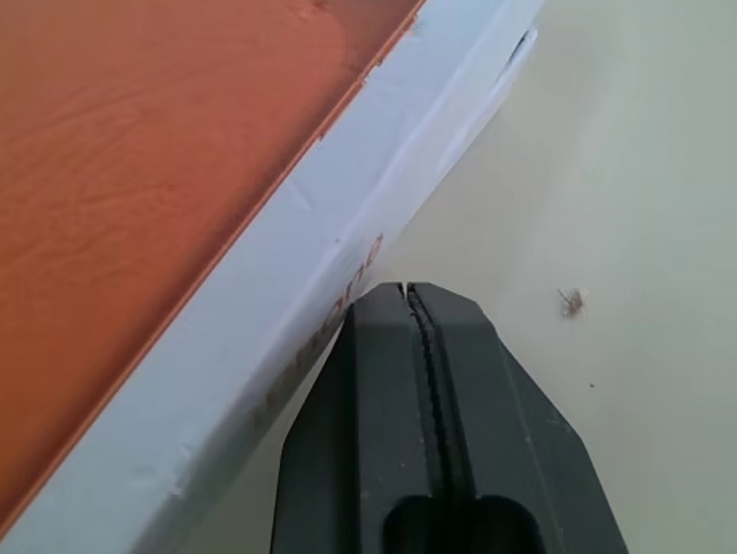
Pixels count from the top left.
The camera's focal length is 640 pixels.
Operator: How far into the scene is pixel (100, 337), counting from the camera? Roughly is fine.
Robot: It's roughly 74 mm from the lens.
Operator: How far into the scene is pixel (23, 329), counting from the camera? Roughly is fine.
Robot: It's roughly 73 mm from the lens.
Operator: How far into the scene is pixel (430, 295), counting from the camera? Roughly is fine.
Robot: It's roughly 86 mm from the lens.
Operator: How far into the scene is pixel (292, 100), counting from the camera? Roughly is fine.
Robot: It's roughly 87 mm from the lens.
